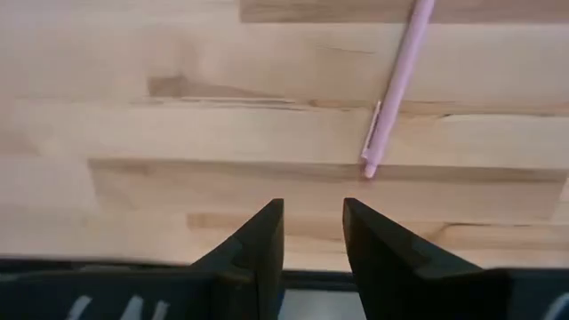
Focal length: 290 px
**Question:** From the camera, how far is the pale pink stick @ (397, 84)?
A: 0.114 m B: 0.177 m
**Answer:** B

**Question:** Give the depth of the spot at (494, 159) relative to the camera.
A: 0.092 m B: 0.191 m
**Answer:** B

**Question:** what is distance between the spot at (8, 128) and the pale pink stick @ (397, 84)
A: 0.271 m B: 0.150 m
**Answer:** A

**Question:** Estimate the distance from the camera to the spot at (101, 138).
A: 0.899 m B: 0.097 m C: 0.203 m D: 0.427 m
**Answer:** C

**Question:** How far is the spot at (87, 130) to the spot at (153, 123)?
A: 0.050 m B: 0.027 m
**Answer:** A

